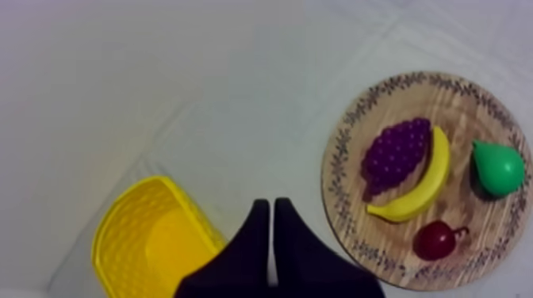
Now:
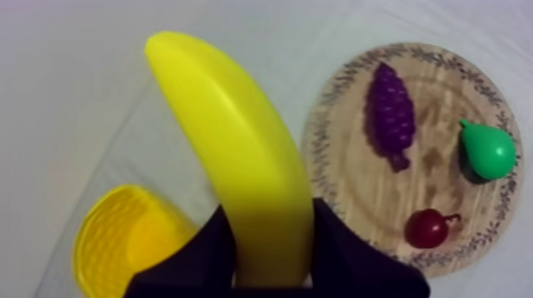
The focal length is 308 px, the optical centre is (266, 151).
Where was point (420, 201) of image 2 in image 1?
[431, 215]
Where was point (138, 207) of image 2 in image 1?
[164, 203]
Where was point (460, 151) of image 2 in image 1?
[472, 170]
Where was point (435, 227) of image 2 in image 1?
[442, 238]
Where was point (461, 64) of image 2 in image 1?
[476, 91]
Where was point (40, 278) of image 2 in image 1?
[56, 267]
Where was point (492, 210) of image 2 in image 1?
[501, 227]
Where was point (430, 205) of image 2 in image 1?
[439, 219]
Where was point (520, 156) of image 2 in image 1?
[531, 176]
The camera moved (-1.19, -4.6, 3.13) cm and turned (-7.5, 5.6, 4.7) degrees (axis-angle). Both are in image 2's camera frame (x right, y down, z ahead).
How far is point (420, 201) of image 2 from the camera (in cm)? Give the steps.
Same point in image 1: (431, 215)
Lens distortion: too large to triangulate
Depth by eye ≈ 37.4 cm
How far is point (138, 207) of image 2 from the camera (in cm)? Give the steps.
Same point in image 1: (164, 203)
Lens distortion: too large to triangulate
Depth by eye ≈ 41.6 cm
